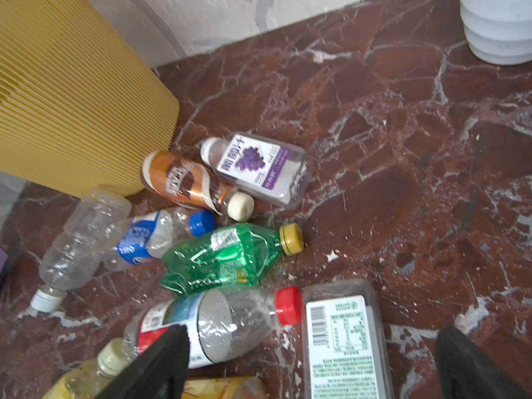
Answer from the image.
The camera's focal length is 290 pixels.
(1) Viewed upside down, would the white-labelled bottle at (266, 165) look lower in the photo than the crushed green bottle at (231, 255)?
Solution: yes
(2) If a perception system reported the white-labelled bottle at (266, 165)'s side relative to the gripper in the camera view without error, which side would it report, right or left?
Solution: left
(3) If the image were cropped to keep only x < width / 2, would the part of the yellow bin at (56, 109) be cut out?
Solution: no
(4) Swiping the crushed green bottle at (231, 255) toward the gripper: left or right, from the camera's view?
Solution: right
